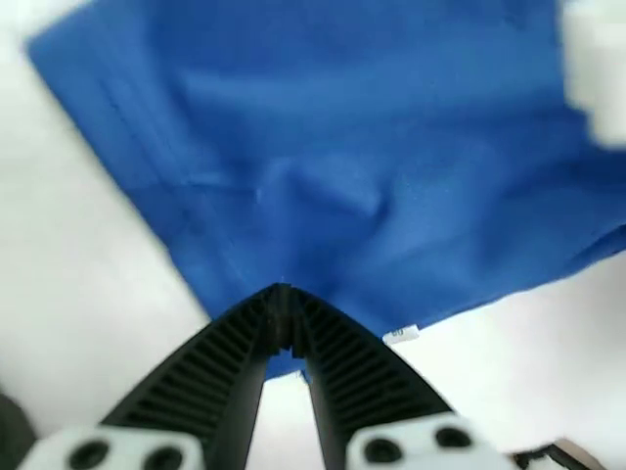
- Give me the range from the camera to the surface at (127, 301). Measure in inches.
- 7.2 inches, roughly.
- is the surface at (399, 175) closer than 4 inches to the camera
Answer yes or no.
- No.
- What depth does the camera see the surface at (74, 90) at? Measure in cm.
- It's roughly 14.6 centimeters from the lens.
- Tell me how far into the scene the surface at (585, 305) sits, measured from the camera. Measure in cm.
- Its depth is about 19.2 centimeters.
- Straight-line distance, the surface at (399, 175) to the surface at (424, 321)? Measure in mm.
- Close to 65 millimeters.
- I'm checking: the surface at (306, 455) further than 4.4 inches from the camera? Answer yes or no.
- Yes.
